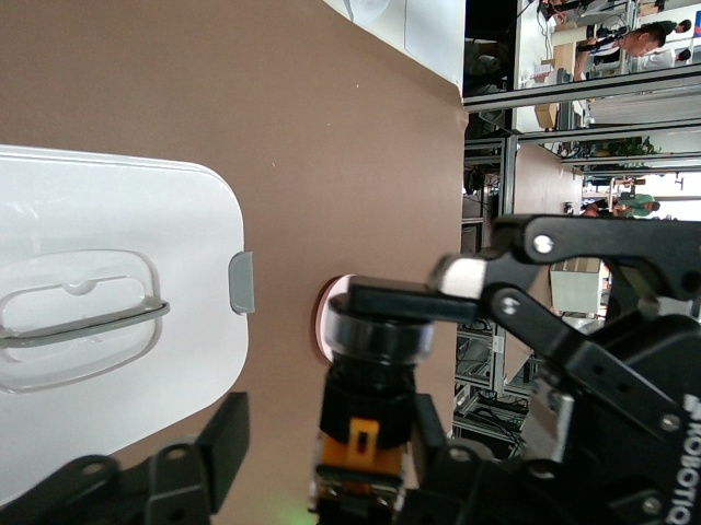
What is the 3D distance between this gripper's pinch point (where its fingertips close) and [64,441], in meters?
0.259

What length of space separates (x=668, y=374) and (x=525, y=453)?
5.4 centimetres

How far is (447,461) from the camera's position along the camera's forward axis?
0.110 m

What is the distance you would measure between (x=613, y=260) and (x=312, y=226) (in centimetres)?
64.6

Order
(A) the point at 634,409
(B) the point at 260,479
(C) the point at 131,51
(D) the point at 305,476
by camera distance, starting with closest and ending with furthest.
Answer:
1. (A) the point at 634,409
2. (C) the point at 131,51
3. (B) the point at 260,479
4. (D) the point at 305,476

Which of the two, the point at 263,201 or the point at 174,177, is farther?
the point at 263,201

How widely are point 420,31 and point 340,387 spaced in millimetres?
1124

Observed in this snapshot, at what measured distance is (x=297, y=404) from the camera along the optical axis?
770 millimetres

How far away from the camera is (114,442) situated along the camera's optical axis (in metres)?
0.342

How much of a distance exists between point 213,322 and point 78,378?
0.123 meters

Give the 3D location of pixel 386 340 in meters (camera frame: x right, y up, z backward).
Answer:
(0.010, -0.023, -0.131)

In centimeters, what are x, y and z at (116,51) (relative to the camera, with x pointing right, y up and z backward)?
(-25.9, 23.6, -46.0)

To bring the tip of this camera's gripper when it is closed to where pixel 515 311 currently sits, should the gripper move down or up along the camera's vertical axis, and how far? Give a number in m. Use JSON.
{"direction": "up", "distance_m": 0.048}

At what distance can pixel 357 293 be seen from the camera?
0.442 ft

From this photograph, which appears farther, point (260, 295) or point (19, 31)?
point (260, 295)

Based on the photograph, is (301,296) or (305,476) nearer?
(301,296)

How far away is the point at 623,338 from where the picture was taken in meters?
0.140

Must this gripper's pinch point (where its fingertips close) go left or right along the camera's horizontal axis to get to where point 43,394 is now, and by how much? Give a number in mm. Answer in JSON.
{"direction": "left", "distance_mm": 208}

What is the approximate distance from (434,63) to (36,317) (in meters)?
1.115

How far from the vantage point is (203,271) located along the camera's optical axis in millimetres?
397

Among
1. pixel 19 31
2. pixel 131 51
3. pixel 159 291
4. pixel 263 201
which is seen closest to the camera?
pixel 159 291

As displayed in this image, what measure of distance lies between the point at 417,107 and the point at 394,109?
12.2cm

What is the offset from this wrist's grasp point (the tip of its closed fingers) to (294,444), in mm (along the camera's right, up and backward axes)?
(-99, -262, -607)

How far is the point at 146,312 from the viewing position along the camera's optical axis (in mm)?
350

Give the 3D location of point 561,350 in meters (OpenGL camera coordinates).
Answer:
(0.065, -0.026, -0.132)

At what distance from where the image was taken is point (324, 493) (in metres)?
0.135

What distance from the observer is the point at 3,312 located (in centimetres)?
27.3
